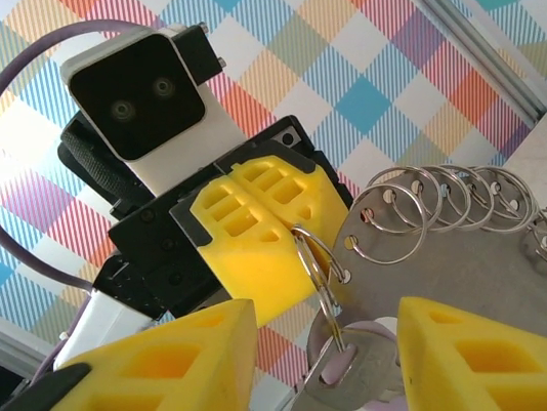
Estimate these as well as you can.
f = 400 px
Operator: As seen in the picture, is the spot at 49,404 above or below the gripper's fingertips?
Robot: below
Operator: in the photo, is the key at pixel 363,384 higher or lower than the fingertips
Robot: lower
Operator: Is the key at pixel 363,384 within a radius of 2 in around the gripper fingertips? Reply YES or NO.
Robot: YES
